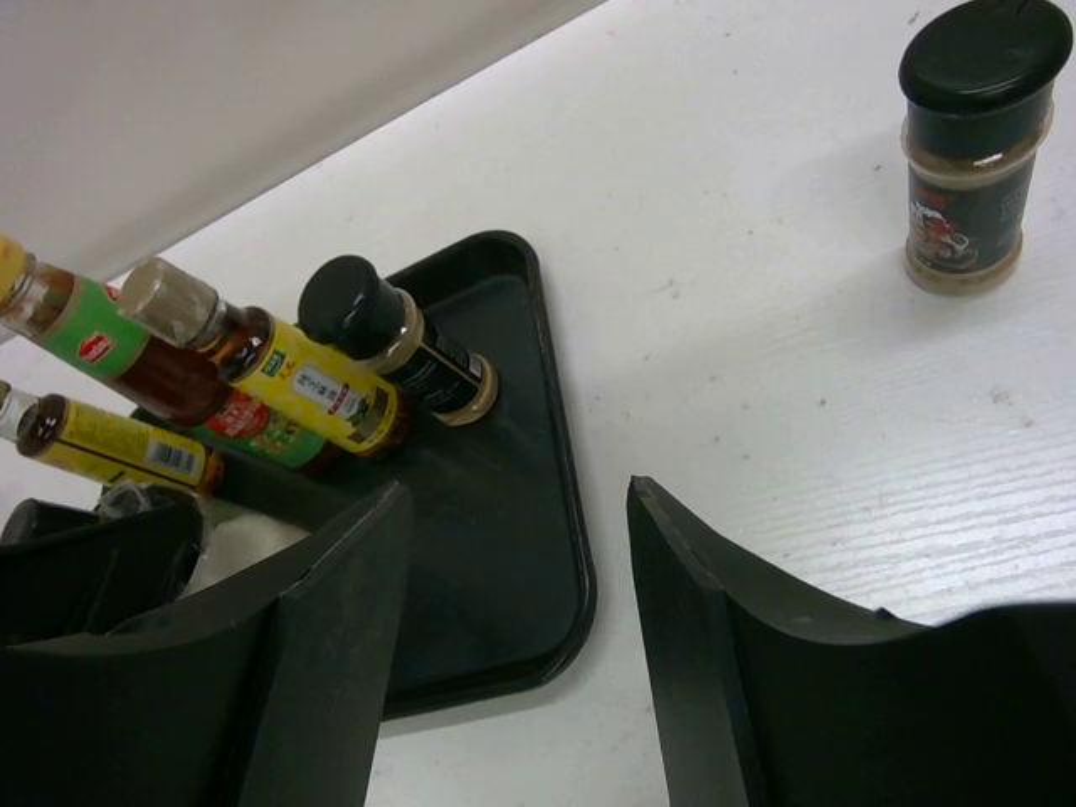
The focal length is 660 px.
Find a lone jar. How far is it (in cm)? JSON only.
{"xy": [972, 152], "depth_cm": 19.6}
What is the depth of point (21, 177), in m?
0.537
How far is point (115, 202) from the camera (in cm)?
57.9
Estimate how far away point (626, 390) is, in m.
0.316
